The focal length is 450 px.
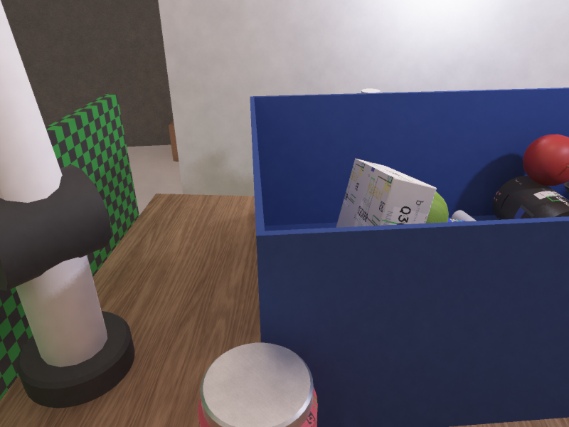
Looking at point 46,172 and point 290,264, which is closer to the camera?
point 290,264

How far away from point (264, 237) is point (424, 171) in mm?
497

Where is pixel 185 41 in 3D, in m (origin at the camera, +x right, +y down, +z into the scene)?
(-0.206, -0.357, 0.928)

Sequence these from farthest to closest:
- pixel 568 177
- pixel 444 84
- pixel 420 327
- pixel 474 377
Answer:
pixel 444 84 > pixel 568 177 > pixel 474 377 > pixel 420 327

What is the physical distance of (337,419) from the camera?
40.4 centimetres

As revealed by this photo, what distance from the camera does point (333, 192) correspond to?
0.737 m

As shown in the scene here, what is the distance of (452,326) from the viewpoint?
36.1 cm

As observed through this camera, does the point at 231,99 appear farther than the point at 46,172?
Yes

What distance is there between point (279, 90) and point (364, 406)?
0.717 metres

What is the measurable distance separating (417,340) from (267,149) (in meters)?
0.408

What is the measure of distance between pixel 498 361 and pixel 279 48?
737mm

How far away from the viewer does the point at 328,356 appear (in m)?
0.366

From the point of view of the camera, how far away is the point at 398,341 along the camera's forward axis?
1.194ft

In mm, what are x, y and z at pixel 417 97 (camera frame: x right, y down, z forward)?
(200, -175, 672)

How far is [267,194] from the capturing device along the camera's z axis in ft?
2.392

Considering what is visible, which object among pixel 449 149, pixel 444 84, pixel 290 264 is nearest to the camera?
pixel 290 264

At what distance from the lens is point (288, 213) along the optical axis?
748 mm

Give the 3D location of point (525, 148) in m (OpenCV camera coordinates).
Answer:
(0.392, -0.106, 0.727)

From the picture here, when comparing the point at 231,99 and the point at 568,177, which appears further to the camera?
the point at 231,99

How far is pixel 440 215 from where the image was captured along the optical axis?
1.687 feet

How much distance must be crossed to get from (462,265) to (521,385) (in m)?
0.157

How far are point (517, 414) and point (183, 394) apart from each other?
326 millimetres

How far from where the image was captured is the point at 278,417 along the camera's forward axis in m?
0.273
